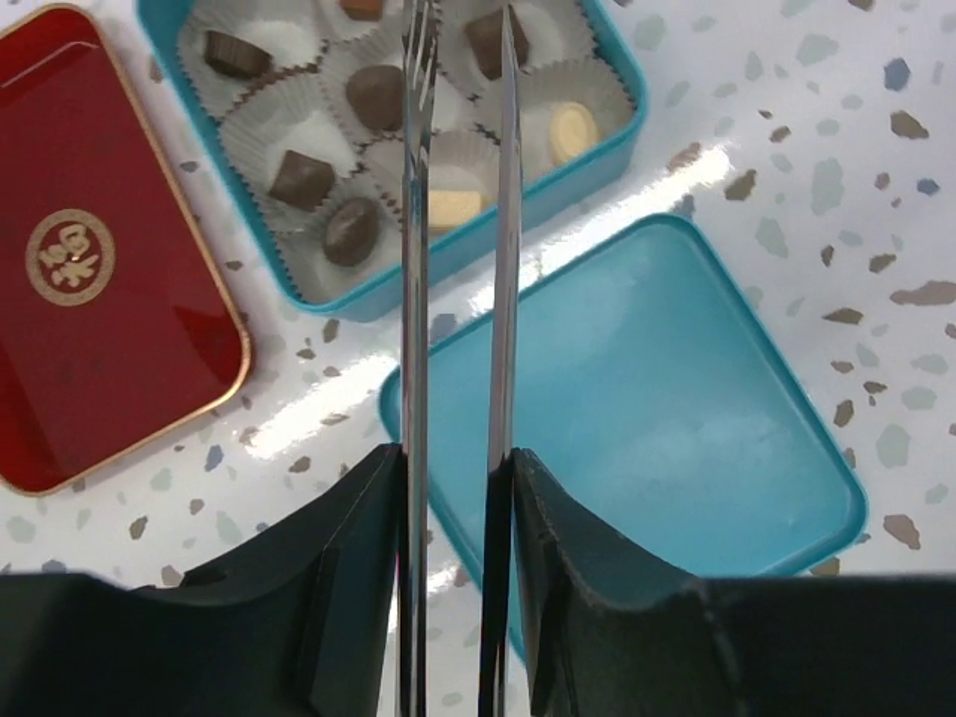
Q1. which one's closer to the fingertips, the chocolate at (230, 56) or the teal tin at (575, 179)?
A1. the teal tin

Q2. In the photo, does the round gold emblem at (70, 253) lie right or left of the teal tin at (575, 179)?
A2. left

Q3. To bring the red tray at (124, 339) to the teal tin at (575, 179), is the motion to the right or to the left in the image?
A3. right

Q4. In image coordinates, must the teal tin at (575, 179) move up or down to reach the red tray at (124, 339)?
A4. down

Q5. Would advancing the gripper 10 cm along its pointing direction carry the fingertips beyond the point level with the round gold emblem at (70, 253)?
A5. nope

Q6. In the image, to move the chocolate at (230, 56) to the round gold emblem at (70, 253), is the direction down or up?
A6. down

